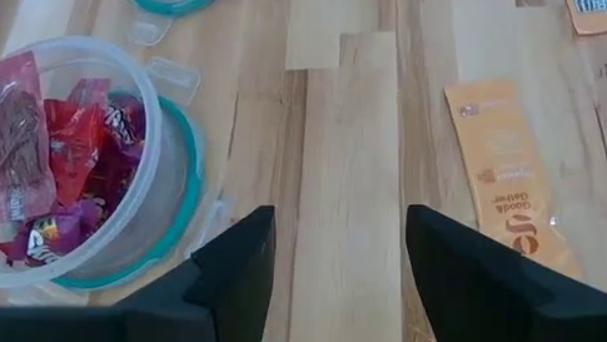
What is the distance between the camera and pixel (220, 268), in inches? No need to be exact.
3 inches
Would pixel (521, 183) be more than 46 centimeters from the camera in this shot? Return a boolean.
False
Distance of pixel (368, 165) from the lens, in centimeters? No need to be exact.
29 centimeters
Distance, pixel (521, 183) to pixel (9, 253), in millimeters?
321 millimeters
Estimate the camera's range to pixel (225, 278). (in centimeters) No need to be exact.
7 centimeters
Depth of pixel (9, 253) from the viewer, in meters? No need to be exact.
0.24 meters
